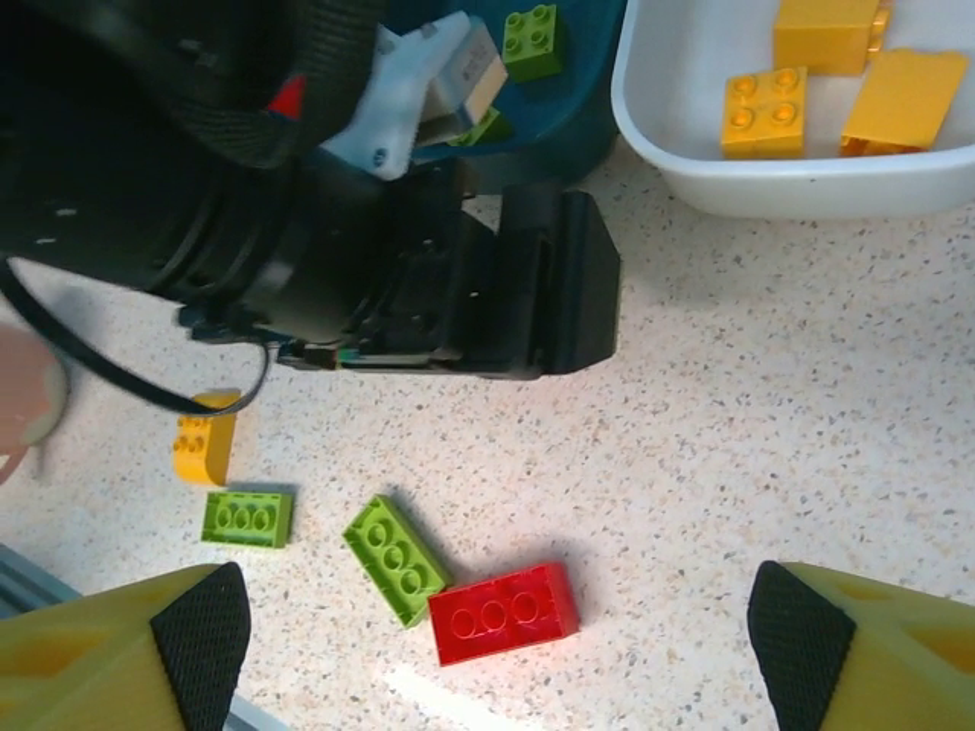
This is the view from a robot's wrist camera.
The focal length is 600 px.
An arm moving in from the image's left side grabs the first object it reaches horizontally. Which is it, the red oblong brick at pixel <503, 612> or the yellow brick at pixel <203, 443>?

the yellow brick

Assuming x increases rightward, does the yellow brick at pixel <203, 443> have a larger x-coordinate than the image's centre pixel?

no

